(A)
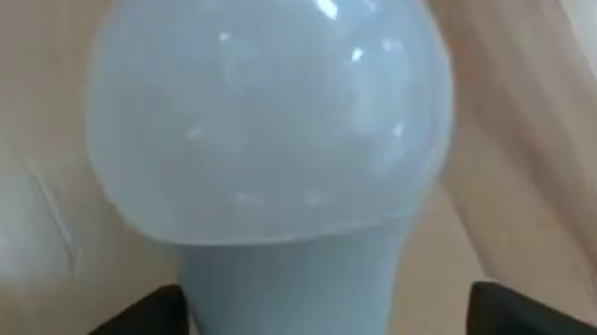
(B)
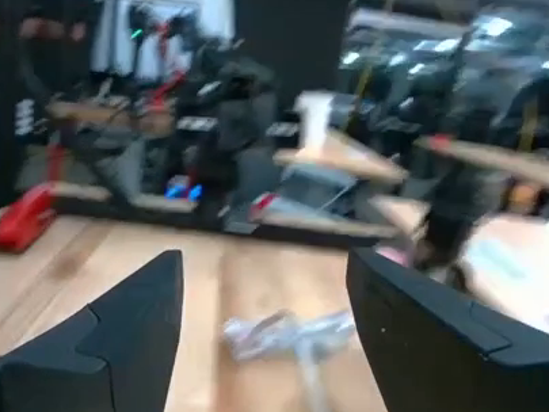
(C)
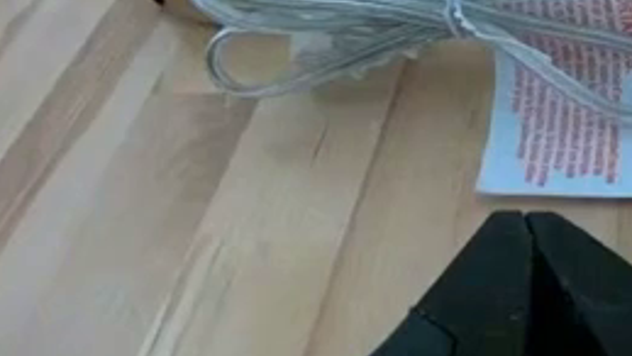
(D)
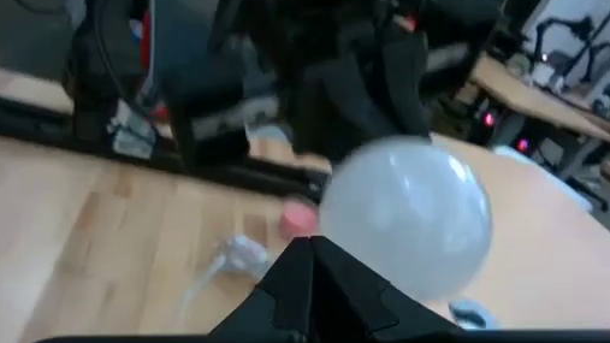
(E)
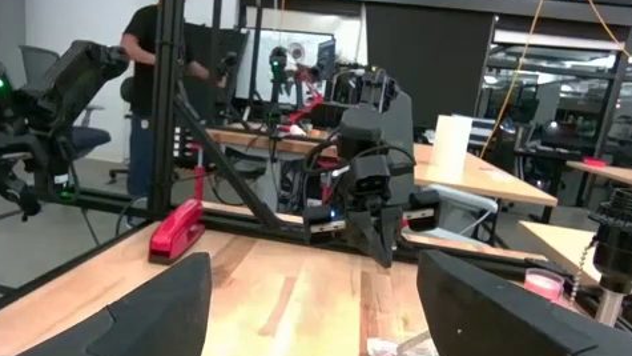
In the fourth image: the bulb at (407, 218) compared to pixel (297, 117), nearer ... the bulb at (407, 218)
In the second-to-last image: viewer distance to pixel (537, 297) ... 25 inches
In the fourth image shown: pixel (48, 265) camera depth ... 15 inches
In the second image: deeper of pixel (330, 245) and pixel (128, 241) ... pixel (330, 245)
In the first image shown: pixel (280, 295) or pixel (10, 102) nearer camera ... pixel (280, 295)
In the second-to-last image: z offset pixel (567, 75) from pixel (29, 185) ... 103 inches
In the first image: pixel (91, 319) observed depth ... 5 inches
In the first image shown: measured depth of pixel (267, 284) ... 4 inches
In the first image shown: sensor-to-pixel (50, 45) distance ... 5 inches
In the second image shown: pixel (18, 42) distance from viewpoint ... 26 inches
